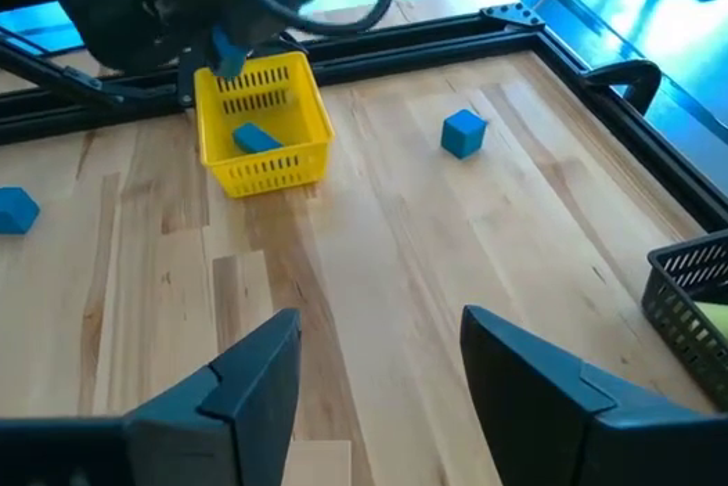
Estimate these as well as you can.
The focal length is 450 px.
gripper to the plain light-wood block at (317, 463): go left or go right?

That's left.

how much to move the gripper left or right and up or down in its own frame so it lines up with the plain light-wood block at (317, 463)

It's 2.8 cm left and 16.7 cm down.

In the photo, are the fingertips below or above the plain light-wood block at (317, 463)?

In the photo, the fingertips are above the plain light-wood block at (317, 463).

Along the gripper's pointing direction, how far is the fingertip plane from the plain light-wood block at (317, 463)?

11.9 cm more.

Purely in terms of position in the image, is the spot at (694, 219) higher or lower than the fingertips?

In the image, the spot at (694, 219) appears higher than the fingertips.

